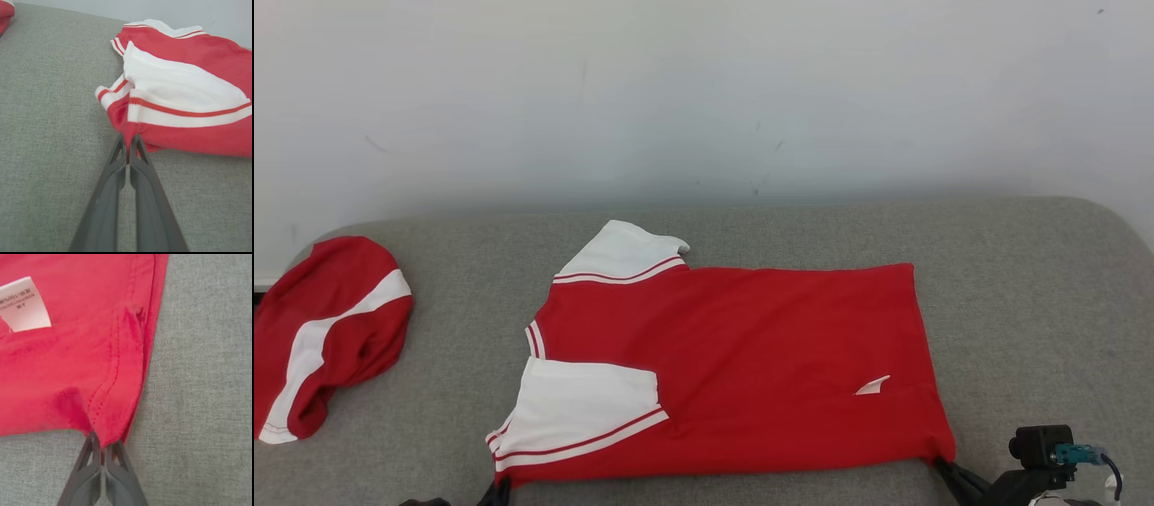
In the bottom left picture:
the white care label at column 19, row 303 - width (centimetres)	2.8
